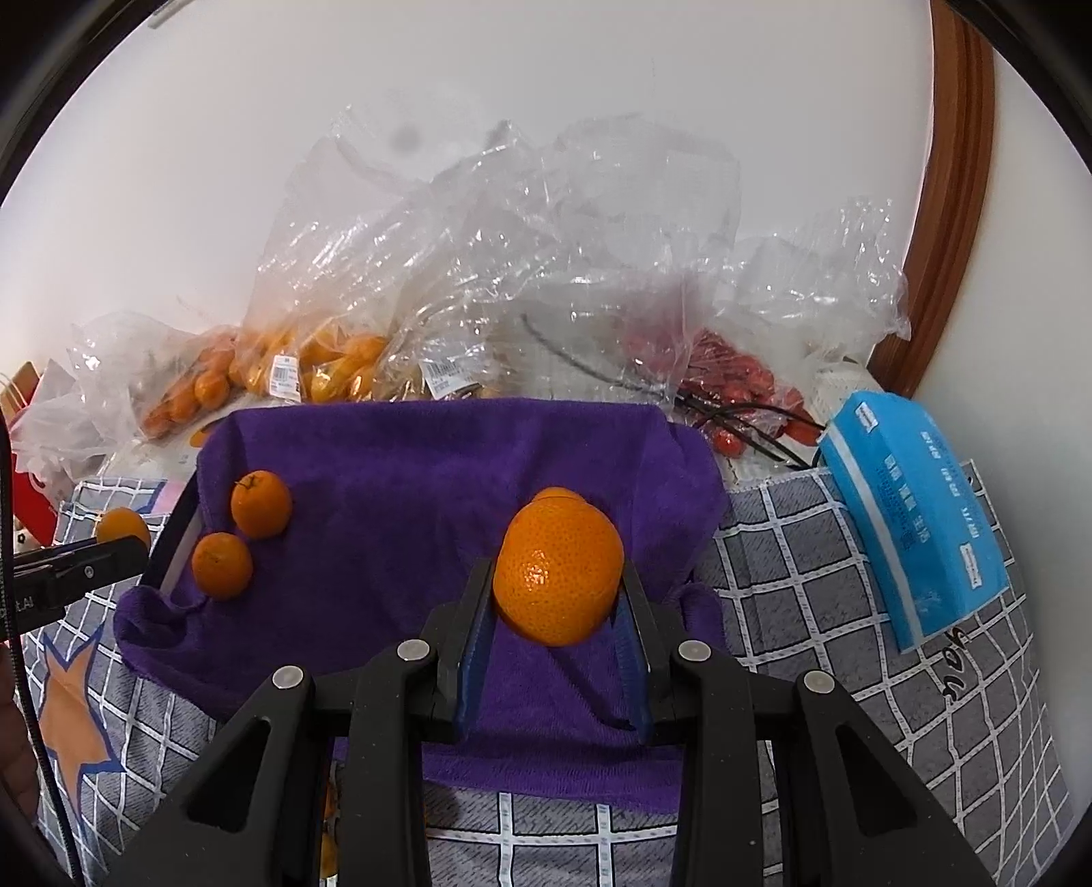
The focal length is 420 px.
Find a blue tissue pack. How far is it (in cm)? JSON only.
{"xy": [888, 463], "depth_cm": 18.5}
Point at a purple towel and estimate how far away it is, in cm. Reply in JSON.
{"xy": [403, 494], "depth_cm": 24.8}
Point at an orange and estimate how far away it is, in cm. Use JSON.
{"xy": [559, 561], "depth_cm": 9.6}
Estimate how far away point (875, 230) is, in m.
0.228
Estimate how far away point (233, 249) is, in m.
0.301
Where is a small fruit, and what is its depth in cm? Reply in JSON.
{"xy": [259, 497], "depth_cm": 20.6}
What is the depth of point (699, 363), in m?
0.290
